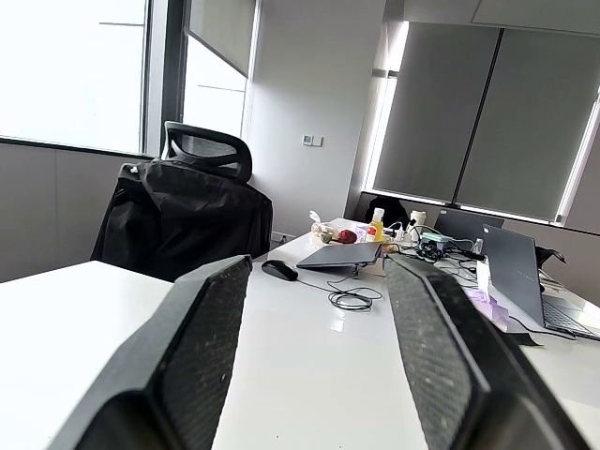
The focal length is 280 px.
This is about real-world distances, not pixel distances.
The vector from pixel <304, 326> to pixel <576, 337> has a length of 0.701 m.
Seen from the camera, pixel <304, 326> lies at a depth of 0.521 m.
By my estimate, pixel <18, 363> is 0.321 m from the camera.
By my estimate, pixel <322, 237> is 1.253 m from the camera.
